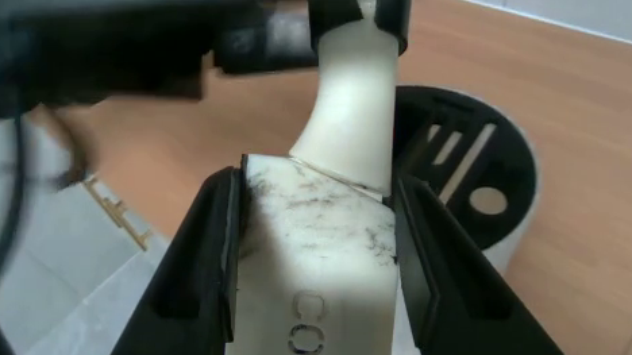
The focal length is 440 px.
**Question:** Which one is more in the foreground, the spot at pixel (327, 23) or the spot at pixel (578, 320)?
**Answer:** The spot at pixel (327, 23).

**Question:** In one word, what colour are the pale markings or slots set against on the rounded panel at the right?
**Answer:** Black

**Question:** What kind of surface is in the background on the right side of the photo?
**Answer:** It is a smooth brown surface that looks like wood.

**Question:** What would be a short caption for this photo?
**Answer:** Close-up of a gripper above a brown surface

